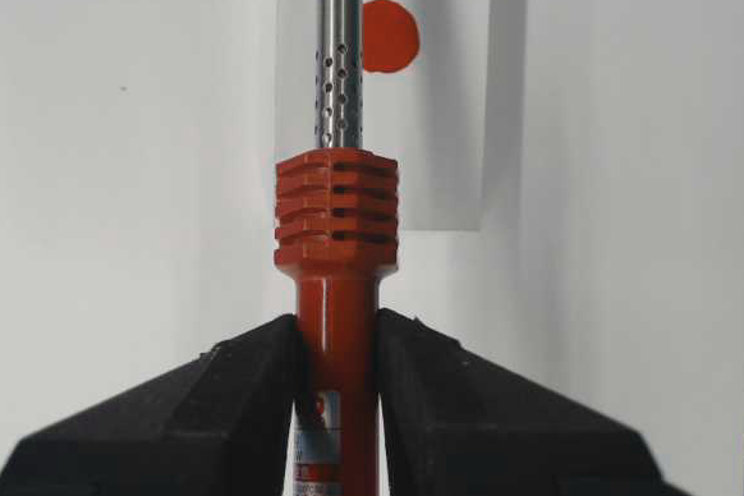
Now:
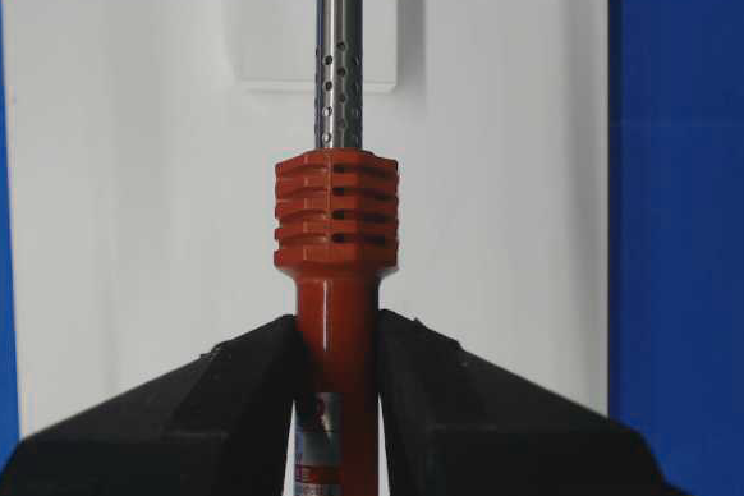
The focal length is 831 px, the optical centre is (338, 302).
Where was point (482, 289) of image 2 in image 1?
hidden
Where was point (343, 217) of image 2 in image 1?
moved
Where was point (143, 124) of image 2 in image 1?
[151, 267]
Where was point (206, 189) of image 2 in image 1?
hidden
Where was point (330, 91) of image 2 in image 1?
moved
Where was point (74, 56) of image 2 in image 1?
[65, 181]
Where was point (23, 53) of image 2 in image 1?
[1, 176]
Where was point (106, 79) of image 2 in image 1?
[105, 210]
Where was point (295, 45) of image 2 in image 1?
hidden
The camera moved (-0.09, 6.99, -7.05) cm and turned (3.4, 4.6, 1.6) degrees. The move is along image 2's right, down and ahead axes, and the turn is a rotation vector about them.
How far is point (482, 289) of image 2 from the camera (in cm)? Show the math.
In image 1: hidden, so can't triangulate
Depth ≈ 31.9 cm
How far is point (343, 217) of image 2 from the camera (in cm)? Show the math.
In image 1: it moved, so can't triangulate
Depth ≈ 15.5 cm
